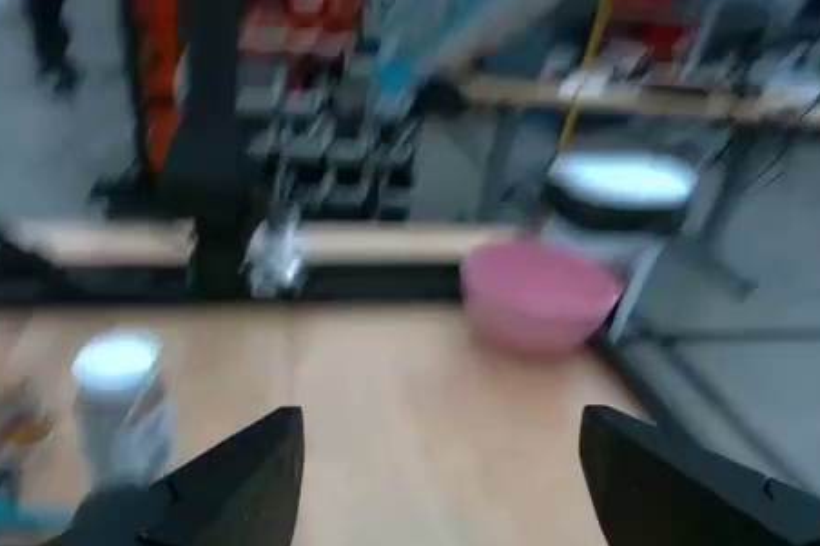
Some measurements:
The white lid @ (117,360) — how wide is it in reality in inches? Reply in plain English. The real-world width of the white lid @ (117,360) is close to 1.8 inches.
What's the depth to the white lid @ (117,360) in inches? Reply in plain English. Relative to the camera, the white lid @ (117,360) sits at a depth of 13.5 inches.
